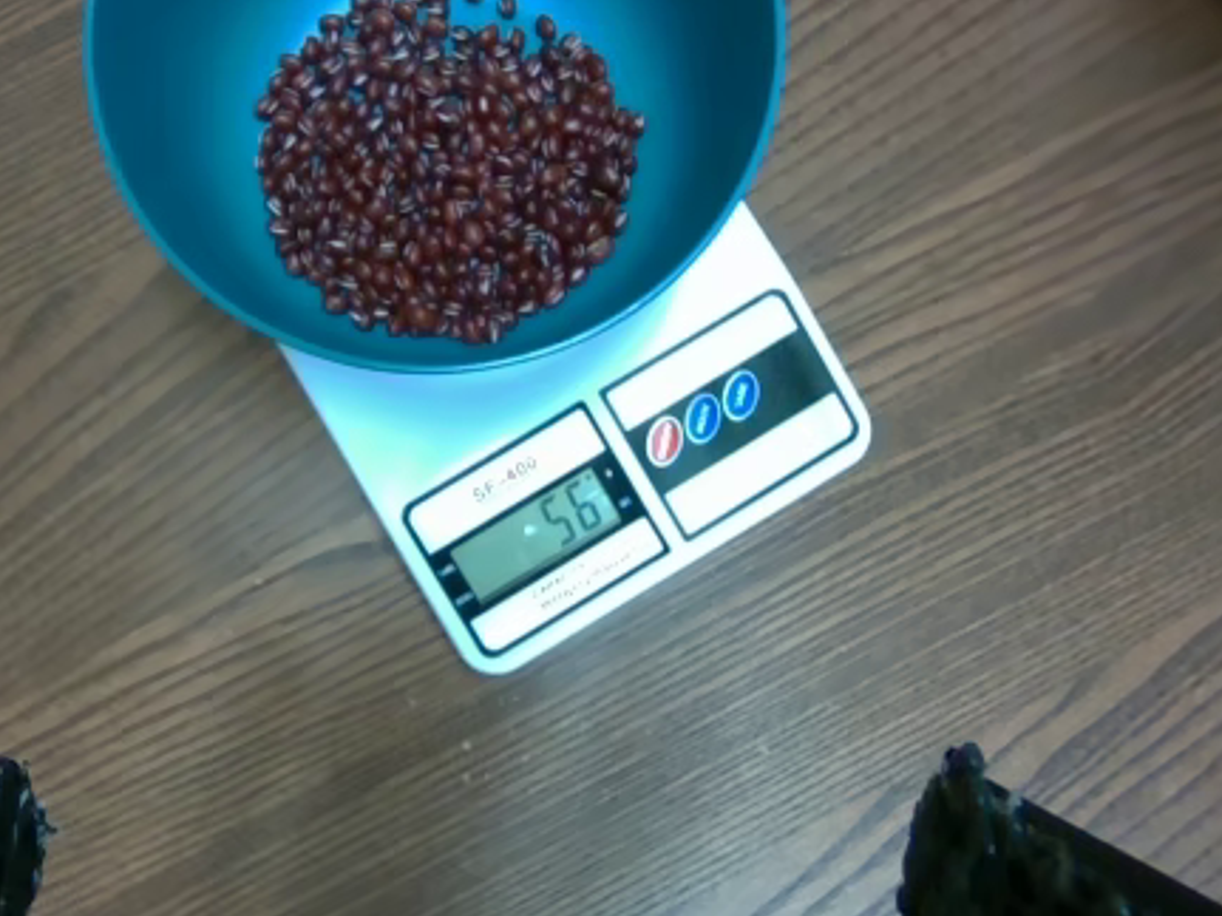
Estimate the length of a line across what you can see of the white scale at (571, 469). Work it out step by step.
True span ≈ 15.1 cm
Opposite edges: (383, 520), (794, 283)
Span in pixels = √((794 - 383)² + (520 - 283)²) = 474 px
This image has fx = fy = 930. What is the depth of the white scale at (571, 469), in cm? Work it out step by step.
Distance from the camera = focal length × true span / span in pixels = 930 × 15.1 / 474 = 29.6 cm
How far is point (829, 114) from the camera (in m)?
0.322
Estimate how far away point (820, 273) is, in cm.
31.7
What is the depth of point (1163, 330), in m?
0.314
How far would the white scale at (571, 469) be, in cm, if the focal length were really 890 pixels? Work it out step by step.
Distance from the camera = focal length × true span / span in pixels = 890 × 15.1 / 474 = 28.4 cm
